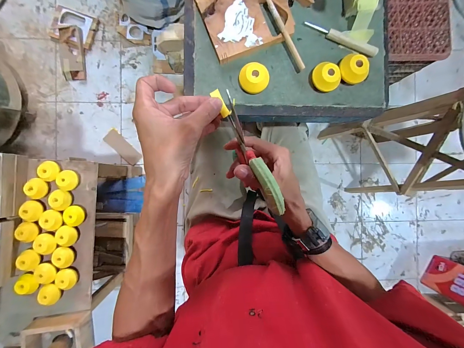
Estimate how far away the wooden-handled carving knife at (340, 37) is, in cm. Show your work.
Opposite edges: (303, 23), (377, 54)
True size across the line of sight ≈ 13.7 cm
Size in pixels = √((377 - 303)² + (54 - 23)²) = 80 px
Focal length ≈ 210 px
Distance = focal length × true size / size in pixels = 210 × 13.7 / 80 = 36.0 cm
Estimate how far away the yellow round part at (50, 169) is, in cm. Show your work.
Opposite edges: (36, 170), (60, 170)
True size across the line of sight ≈ 5.8 cm
Size in pixels = 60 - 36 = 24 px
Distance = focal length × true size / size in pixels = 210 × 5.8 / 24 = 50.8 cm
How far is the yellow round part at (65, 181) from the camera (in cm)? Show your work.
Opposite edges: (55, 180), (79, 180)
True size across the line of sight ≈ 5.9 cm
Size in pixels = 79 - 55 = 24 px
Distance = focal length × true size / size in pixels = 210 × 5.9 / 24 = 51.6 cm
